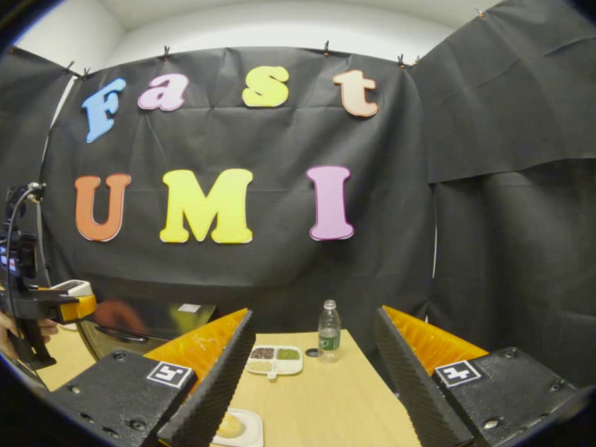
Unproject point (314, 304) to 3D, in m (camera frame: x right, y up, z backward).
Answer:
(0.059, -0.352, -0.887)

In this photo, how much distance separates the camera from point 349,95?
93.2cm

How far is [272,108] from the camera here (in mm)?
913

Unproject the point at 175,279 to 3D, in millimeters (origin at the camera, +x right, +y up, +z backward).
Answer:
(-466, -242, -825)

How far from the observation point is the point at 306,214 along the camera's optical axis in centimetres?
89.9

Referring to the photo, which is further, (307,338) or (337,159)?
(337,159)

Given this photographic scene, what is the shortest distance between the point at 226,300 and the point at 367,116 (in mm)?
1025

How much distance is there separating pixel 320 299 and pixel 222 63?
126.7 cm

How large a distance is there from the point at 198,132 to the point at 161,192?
30.9 cm

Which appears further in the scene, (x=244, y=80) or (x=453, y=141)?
(x=244, y=80)

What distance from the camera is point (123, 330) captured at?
1.299 feet

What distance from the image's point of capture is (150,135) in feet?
2.758

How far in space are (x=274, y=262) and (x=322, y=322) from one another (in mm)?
332

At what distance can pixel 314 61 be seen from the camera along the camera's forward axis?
941mm

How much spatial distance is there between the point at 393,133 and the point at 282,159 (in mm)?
500

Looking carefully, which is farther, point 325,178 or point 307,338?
point 325,178

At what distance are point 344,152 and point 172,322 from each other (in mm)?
875

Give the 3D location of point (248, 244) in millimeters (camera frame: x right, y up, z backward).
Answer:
(-178, -89, -876)

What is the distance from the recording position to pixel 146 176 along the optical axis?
83.1 cm

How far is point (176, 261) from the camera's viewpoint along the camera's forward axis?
0.834 m

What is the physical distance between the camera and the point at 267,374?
558mm
